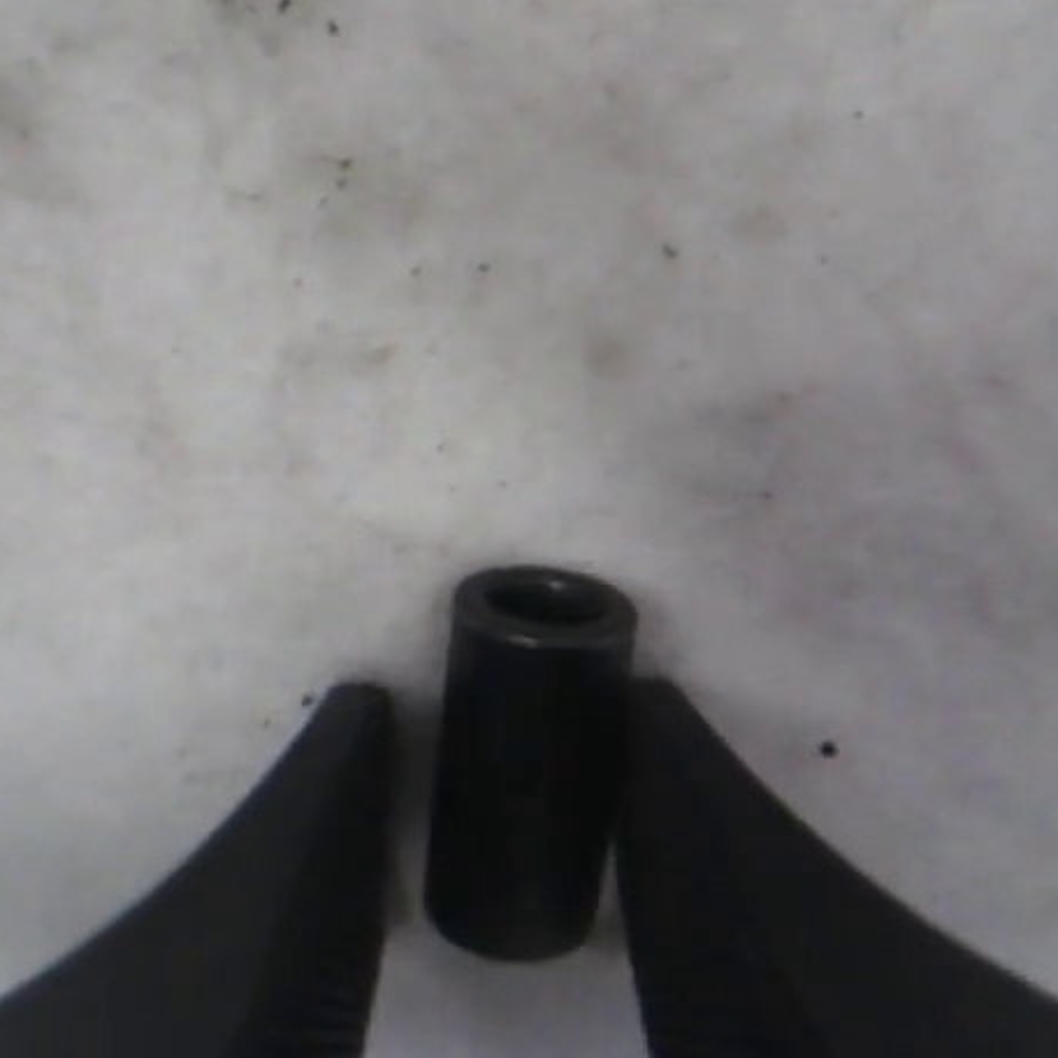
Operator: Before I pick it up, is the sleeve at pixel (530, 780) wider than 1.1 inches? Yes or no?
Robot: No
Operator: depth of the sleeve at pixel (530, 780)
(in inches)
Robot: About 4.1 inches.
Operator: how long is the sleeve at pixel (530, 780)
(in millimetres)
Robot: around 38 millimetres
